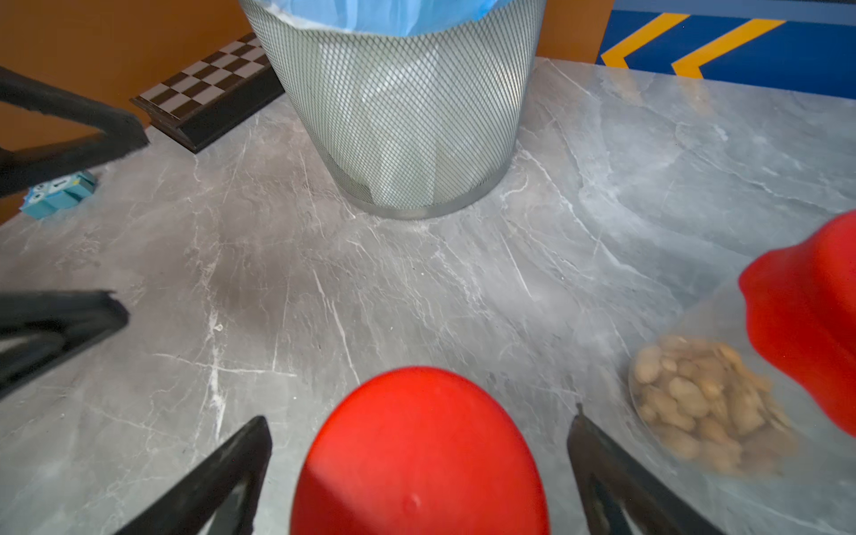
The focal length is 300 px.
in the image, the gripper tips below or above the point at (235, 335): below
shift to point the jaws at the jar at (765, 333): 0.119 m to the right, 0.021 m up
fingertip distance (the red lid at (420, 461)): 0.016 m
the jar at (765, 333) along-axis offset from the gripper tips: 0.021 m
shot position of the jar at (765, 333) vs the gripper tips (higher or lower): higher
